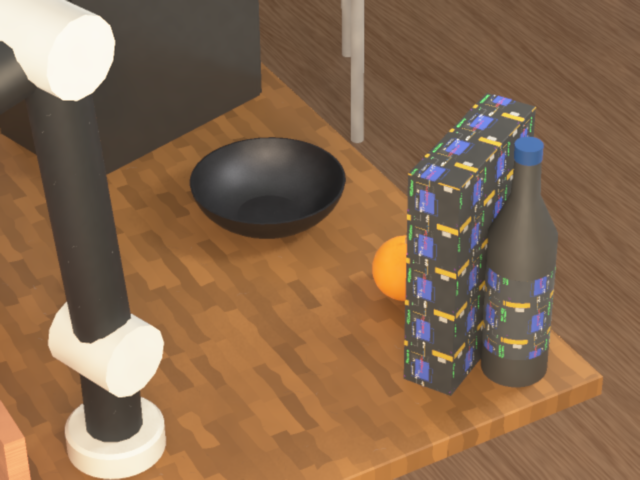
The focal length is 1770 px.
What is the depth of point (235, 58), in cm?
245.5
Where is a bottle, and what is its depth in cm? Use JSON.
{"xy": [520, 277], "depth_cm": 191.2}
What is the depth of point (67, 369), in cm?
203.7
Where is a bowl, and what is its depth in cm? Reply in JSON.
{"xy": [267, 186], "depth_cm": 232.4}
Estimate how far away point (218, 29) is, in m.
2.40
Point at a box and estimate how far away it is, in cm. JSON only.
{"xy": [456, 239], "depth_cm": 186.5}
